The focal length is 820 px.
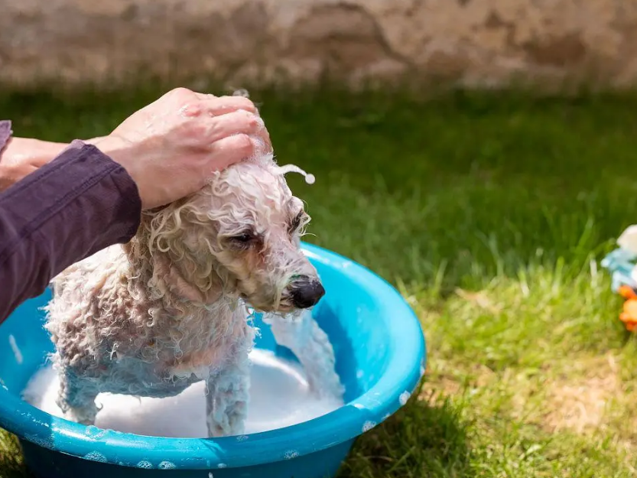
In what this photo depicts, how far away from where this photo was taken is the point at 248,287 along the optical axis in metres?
1.13

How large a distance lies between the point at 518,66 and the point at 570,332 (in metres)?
1.90

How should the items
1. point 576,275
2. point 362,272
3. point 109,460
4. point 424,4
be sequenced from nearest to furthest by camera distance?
1. point 109,460
2. point 362,272
3. point 576,275
4. point 424,4

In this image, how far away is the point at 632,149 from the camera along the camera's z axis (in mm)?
3213

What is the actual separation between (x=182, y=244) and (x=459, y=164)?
2079 mm

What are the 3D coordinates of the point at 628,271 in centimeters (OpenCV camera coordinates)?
(78, 8, 207)

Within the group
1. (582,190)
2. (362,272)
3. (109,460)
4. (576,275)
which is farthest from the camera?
(582,190)

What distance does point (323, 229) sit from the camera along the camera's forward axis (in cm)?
248

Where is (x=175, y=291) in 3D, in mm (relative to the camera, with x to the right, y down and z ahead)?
(-207, 76, 1181)

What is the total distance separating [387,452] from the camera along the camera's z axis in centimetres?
164

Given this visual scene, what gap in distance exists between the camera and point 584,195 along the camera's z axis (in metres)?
2.73

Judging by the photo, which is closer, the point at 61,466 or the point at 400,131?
the point at 61,466

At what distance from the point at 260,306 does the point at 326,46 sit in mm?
2544

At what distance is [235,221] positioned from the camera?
1074 millimetres

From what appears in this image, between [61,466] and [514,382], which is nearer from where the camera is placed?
[61,466]

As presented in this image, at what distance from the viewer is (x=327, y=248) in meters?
2.37

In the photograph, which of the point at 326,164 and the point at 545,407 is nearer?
the point at 545,407

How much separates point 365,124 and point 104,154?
7.80 ft

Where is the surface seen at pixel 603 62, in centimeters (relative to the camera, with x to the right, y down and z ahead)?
(128, -79, 369)

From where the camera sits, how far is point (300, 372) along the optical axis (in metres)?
1.89

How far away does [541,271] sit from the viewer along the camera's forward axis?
7.25 feet

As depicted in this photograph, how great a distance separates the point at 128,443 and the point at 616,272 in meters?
1.37

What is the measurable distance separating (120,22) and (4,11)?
0.44 m
